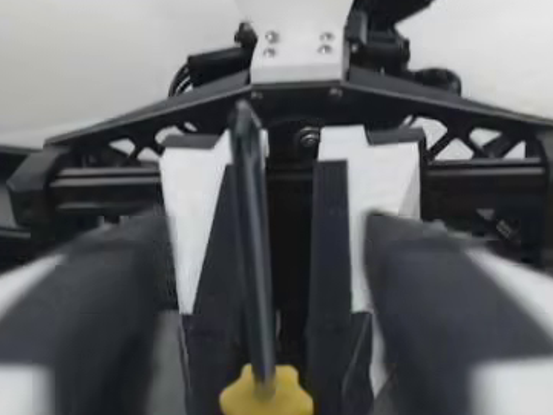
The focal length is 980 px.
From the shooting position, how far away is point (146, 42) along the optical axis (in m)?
0.93

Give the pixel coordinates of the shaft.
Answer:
(247, 238)

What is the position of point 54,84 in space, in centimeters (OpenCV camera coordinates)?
(-20.8, -11.5, 91.7)

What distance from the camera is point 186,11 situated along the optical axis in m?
0.92

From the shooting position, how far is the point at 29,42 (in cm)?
89.4

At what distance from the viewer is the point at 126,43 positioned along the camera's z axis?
0.92 m

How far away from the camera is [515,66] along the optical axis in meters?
0.88

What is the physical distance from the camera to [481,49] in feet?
2.91

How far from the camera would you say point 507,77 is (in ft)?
2.92

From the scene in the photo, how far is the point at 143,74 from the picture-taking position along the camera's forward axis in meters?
0.94
